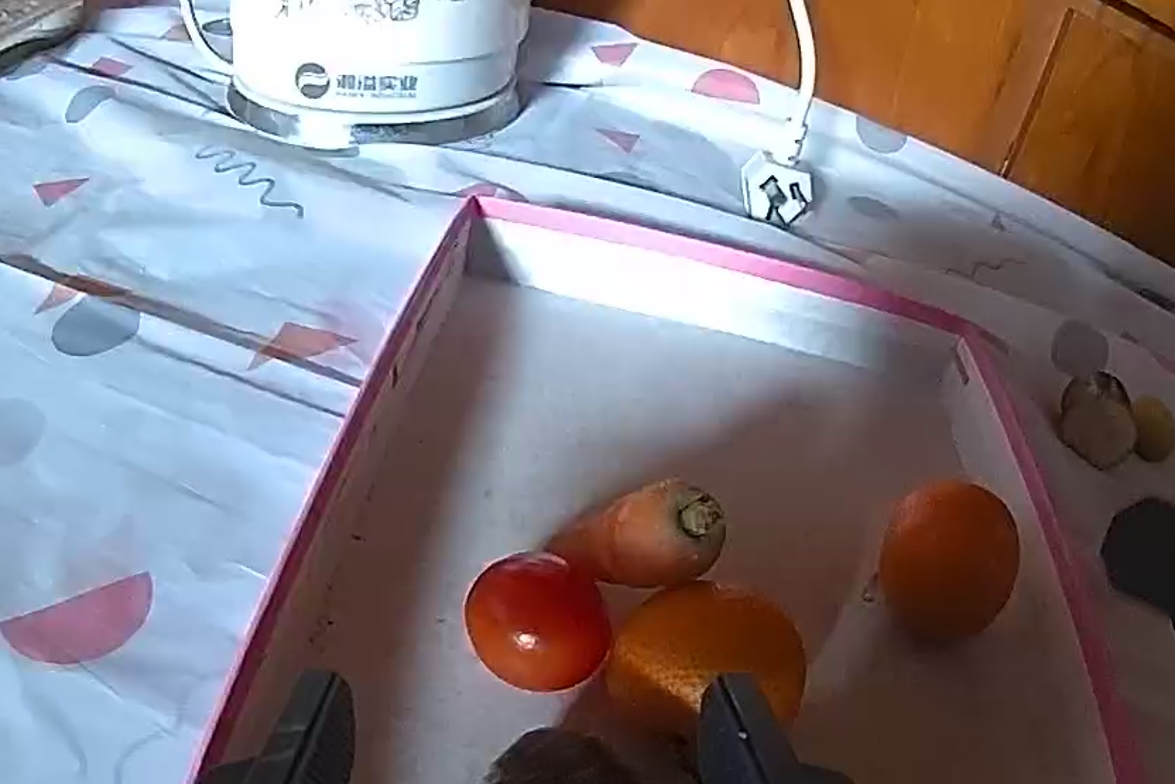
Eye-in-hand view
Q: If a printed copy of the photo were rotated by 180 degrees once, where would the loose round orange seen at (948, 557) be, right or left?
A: left
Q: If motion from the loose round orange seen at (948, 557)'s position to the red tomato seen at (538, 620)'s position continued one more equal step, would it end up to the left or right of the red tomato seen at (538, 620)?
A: left
